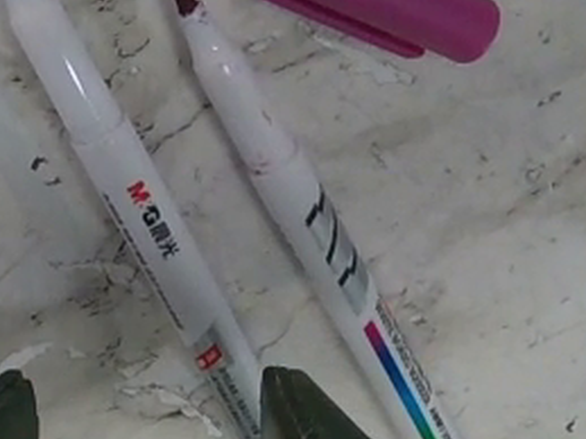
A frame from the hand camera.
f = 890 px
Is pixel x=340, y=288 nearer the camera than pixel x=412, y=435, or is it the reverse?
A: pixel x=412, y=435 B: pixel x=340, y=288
B
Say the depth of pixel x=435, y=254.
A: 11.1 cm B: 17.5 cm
B
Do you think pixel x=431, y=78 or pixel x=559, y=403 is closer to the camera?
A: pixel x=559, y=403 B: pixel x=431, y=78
B
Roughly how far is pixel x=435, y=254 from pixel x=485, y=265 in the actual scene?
1.2 cm.
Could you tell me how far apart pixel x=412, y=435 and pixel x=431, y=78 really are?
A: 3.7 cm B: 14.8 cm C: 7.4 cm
C
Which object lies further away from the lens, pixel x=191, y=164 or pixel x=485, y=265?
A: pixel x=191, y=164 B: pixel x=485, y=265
B
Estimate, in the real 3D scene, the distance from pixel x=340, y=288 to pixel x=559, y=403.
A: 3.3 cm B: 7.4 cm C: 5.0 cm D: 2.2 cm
B
